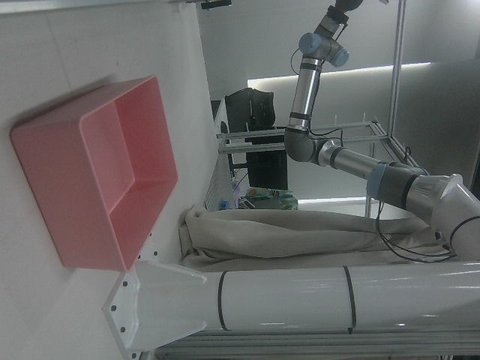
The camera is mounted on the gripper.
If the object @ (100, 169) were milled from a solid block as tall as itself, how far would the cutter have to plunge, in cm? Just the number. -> 10
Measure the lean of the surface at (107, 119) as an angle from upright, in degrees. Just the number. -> 89
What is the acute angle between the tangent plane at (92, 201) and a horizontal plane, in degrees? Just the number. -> 88
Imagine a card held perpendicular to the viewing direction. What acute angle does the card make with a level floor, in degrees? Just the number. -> 83
